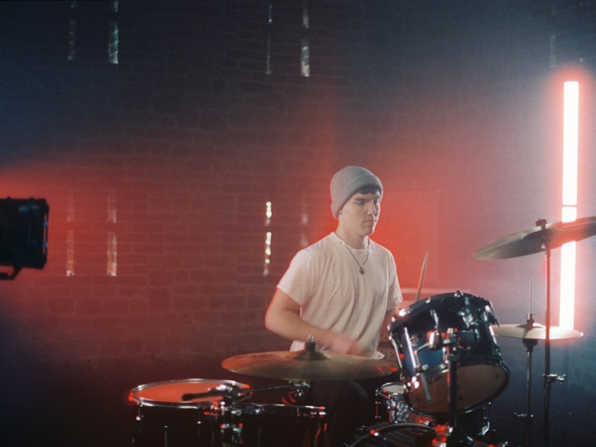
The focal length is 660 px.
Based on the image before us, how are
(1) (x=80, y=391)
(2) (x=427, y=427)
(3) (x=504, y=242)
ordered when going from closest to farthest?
(2) (x=427, y=427), (3) (x=504, y=242), (1) (x=80, y=391)

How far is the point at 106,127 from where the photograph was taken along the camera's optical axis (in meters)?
6.46

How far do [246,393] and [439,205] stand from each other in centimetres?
477

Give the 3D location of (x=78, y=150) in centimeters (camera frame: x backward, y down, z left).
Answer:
(-640, -71, 212)

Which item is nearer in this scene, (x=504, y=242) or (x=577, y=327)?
(x=504, y=242)

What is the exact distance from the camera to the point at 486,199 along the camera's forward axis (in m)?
7.26

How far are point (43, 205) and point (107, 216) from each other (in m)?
3.56

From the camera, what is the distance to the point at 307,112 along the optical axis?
6.93 m

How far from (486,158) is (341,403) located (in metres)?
4.77

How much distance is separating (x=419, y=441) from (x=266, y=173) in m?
4.14

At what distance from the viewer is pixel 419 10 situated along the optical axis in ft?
23.7

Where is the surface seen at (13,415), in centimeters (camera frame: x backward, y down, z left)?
(-557, 161, 239)

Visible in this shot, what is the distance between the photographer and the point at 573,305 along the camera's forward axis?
6820 mm

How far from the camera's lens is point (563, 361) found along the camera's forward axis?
6895 millimetres

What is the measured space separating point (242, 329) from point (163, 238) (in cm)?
122

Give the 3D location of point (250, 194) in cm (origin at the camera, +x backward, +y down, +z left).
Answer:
(-678, -29, 49)

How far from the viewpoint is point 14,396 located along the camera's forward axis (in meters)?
5.95

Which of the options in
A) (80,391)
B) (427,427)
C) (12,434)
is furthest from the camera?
(80,391)

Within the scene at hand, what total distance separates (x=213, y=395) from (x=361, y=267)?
4.24ft

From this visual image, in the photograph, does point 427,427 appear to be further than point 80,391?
No

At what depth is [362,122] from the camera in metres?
7.07

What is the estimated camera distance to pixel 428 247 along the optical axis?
724 cm

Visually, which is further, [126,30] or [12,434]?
[126,30]
